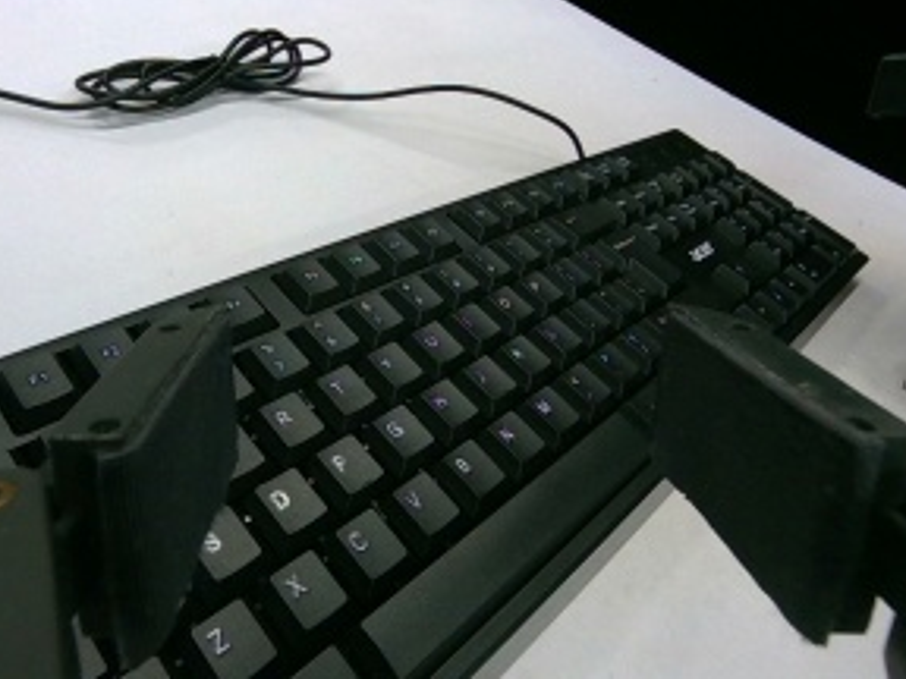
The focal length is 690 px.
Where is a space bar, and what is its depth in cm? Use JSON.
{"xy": [419, 627], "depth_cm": 15.0}
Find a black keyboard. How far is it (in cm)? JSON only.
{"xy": [445, 341], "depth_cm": 21.4}
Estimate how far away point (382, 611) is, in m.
0.150
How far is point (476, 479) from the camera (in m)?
0.180
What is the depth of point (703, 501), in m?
0.090
